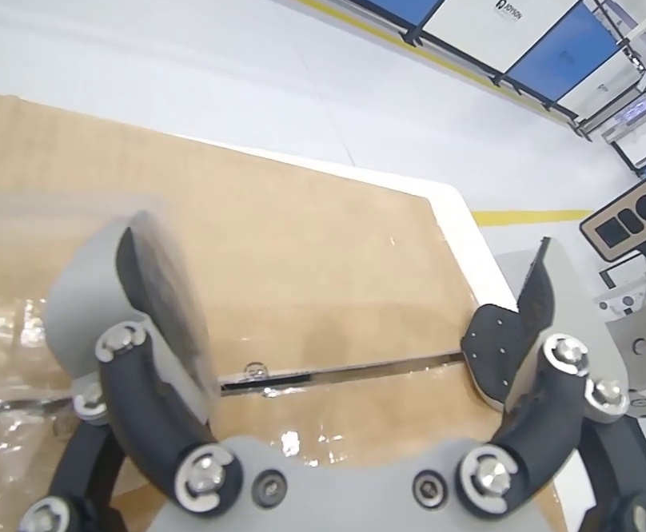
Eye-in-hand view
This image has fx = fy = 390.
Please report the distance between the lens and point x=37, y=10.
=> I'd say 111.8 cm.
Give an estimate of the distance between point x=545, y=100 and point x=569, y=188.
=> That's roughly 174.3 cm.
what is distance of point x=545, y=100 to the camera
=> Around 422.6 cm.
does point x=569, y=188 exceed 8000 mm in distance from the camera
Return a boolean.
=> False
